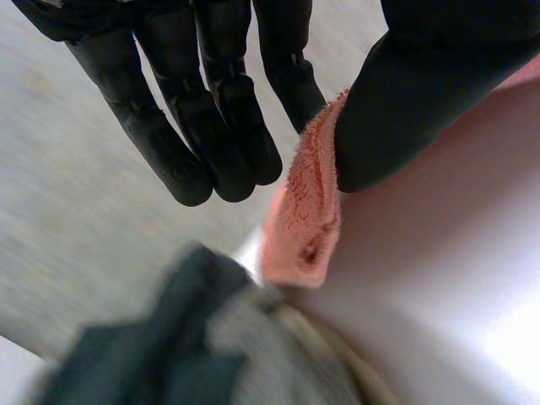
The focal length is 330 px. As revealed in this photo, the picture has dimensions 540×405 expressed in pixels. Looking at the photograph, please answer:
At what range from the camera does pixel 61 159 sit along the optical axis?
1.601ft

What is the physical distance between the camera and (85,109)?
48.8cm

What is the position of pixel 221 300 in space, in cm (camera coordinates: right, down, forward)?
(-4.3, 8.3, 28.7)

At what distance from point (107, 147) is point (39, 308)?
0.271 m

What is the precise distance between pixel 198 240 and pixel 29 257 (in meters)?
0.252

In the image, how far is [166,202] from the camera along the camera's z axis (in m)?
0.546

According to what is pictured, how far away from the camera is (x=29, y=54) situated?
45.5 centimetres

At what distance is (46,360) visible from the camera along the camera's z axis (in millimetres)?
525

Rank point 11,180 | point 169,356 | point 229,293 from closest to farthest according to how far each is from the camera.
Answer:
point 169,356 → point 229,293 → point 11,180

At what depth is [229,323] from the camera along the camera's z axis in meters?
0.267

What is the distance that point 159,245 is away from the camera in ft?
1.817

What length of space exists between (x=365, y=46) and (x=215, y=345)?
60.8 cm

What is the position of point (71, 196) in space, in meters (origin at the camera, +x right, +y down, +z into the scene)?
(-0.302, -0.014, 0.498)

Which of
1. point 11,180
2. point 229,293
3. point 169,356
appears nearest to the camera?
point 169,356

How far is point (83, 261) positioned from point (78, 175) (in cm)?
13.4

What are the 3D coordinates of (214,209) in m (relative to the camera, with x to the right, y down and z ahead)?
(-0.097, 0.008, 0.576)

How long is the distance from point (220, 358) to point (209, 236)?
356 millimetres

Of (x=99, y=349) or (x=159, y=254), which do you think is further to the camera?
(x=159, y=254)

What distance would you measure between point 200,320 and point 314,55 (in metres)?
0.521

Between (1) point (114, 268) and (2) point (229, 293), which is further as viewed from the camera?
(1) point (114, 268)

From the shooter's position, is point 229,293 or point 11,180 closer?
point 229,293

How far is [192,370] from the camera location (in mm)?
222

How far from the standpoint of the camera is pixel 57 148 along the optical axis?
0.484 meters
